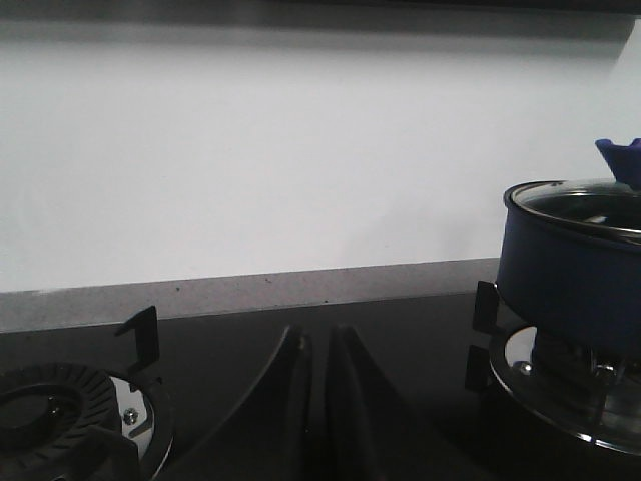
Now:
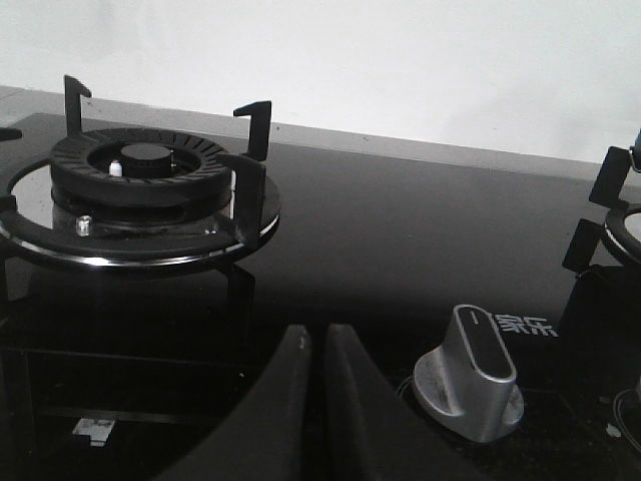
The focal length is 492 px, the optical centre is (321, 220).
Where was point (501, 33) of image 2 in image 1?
[372, 166]
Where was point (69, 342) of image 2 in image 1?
out of view
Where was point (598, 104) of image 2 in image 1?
[471, 209]
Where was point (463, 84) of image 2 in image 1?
[349, 214]
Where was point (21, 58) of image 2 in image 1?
out of view
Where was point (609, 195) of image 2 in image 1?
[488, 324]
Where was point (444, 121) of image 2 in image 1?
[339, 248]
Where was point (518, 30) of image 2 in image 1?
[387, 161]
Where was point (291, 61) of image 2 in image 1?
[181, 222]
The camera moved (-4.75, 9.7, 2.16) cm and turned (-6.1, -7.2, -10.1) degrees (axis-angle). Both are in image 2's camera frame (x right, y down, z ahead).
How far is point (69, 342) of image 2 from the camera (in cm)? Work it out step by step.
Match in image 1: out of view, so can't triangulate
Estimated depth ≈ 20.8 cm
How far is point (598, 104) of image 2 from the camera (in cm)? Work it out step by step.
Match in image 1: (471, 209)
Lens distortion: small
With the camera's turn undone = (471, 209) rotated by (6.1, 7.2, 10.1) degrees = (547, 188)
Parallax in y = 188 - 104 = 84 px
Pixels from centre = 188 - 220 = -32 px
Depth = (focal length * move down - pixels from centre * move ahead) / parallax = (492 * 9.7 - (-32) * 2.16) / 84 = (4772.4 - (-69.12)) / 84 = 4841.52 / 84 = 57.6 cm
